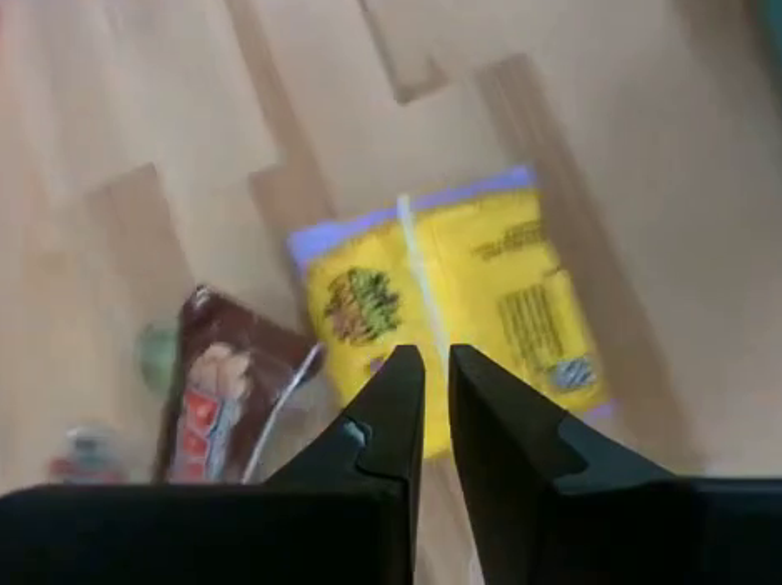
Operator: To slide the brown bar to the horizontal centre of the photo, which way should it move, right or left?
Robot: Right.
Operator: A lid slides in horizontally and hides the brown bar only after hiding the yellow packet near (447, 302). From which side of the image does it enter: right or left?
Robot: Right.
